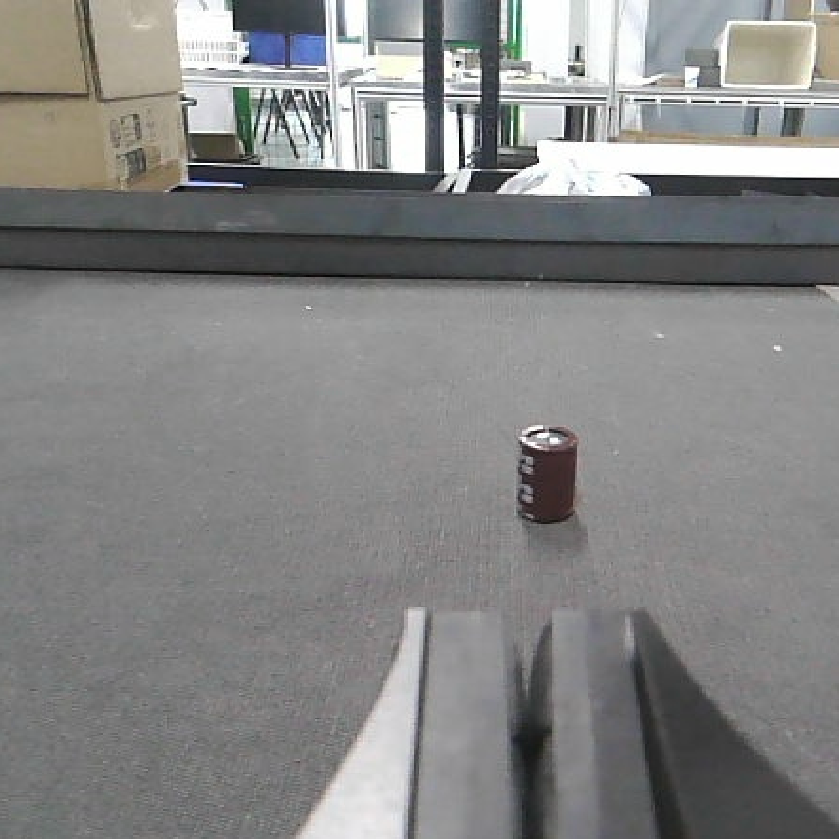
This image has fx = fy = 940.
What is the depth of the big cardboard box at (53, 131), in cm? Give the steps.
Real size ~ 8.7 cm
Edges: (53, 95), (53, 186)
Size in the image = 186 - 95 = 91 px
Distance = focal length * real size / size in the image = 940 * 8.7 / 91 = 89.9 cm
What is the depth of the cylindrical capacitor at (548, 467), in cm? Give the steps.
Real size ~ 4.9 cm
Edges: (548, 426), (548, 521)
Size in the image = 521 - 426 = 95 px
Distance = focal length * real size / size in the image = 940 * 4.9 / 95 = 48.5 cm
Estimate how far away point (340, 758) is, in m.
0.34
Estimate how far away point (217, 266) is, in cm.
93.2
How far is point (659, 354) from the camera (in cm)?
73.3
